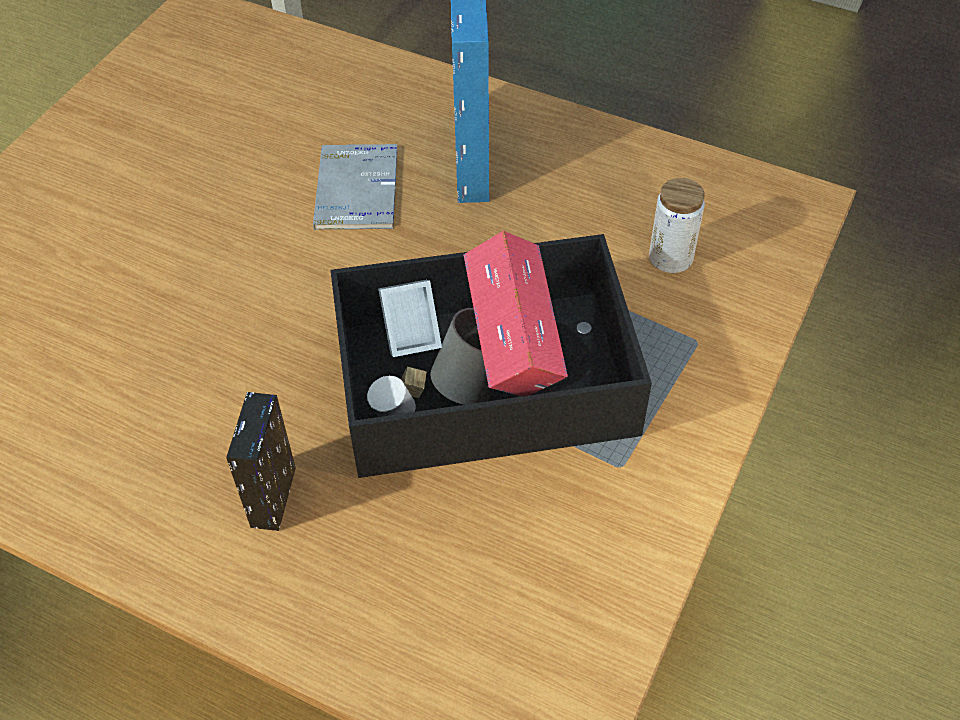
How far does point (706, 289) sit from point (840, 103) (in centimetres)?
140.5

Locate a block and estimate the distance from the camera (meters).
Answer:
(414, 381), 1.529 meters

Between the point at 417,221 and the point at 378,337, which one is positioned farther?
the point at 417,221

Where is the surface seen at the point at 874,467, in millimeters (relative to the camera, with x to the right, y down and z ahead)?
(762, 208, 2203)

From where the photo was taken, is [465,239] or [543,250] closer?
[543,250]

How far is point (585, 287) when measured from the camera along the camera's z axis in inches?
65.15

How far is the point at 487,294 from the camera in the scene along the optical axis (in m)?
1.44

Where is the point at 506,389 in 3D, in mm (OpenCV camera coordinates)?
(33, 37, 1427)

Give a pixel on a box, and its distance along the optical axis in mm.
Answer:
(261,461), 1327 mm

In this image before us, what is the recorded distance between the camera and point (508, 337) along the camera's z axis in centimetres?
140.7

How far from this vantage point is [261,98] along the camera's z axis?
1947mm

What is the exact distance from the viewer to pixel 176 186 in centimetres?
181.9

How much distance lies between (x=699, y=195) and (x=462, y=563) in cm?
61.3

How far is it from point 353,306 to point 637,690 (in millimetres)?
649

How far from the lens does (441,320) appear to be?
1642mm

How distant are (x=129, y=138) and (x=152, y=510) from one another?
72.3 centimetres

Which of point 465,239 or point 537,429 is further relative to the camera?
point 465,239

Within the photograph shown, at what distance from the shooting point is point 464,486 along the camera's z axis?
4.850 ft

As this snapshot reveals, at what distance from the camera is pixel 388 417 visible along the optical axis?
1399 mm
